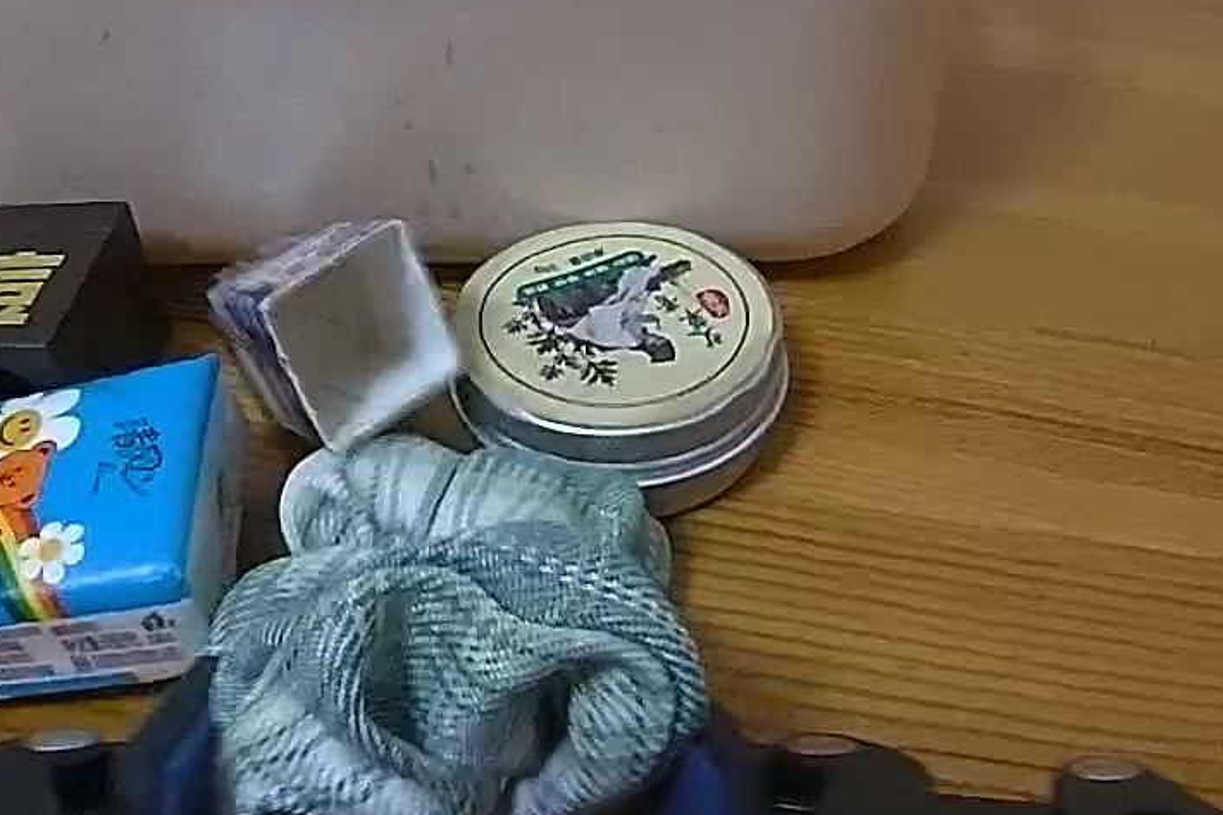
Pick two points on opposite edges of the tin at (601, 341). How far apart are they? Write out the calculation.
Physical size ≈ 5.6 cm
Opposite edges: (468, 283), (777, 419)
Size in pixels = √((777 - 468)² + (419 - 283)²) = 338 px
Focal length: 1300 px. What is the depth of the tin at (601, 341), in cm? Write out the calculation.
Distance = focal length · physical size / size in pixels = 1300 · 5.6 / 338 = 21.5 cm
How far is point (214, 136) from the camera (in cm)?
22.2
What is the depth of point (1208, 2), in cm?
30.3
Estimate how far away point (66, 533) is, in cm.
17.7
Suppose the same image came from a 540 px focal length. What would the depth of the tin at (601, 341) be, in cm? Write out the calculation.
Distance = focal length · physical size / size in pixels = 540 · 5.6 / 338 = 8.9 cm
